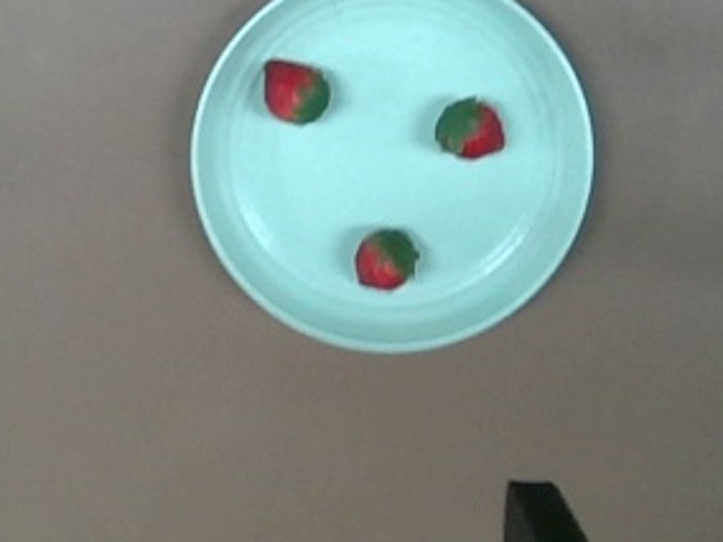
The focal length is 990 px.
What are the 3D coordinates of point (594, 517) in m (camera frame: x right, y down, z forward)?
(0.130, 0.138, 0.587)

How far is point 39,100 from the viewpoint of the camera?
0.510 m

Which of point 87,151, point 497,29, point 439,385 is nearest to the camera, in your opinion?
point 497,29

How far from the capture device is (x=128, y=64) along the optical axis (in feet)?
1.651

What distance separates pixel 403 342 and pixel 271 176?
11.1cm

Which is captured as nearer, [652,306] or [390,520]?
[652,306]

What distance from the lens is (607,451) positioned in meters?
0.573

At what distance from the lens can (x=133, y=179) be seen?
1.720 feet

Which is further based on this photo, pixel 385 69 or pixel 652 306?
pixel 652 306

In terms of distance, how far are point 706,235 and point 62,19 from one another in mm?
355

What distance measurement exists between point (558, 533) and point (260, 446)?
0.451 meters

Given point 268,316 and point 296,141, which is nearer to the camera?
point 296,141

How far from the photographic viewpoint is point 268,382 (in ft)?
1.848

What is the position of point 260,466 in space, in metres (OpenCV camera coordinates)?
(-0.059, 0.112, 0.580)

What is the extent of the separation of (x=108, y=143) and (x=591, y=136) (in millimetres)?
254

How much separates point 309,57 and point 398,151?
68mm

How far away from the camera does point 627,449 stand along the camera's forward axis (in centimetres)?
57.3

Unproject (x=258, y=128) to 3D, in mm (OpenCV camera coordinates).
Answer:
(-54, -75, 509)

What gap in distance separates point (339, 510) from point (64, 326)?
19.0 cm

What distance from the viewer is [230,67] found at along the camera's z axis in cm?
48.5

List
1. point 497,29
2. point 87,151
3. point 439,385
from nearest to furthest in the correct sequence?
point 497,29
point 87,151
point 439,385

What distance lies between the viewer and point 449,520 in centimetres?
58.9

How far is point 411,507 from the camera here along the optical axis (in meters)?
0.587
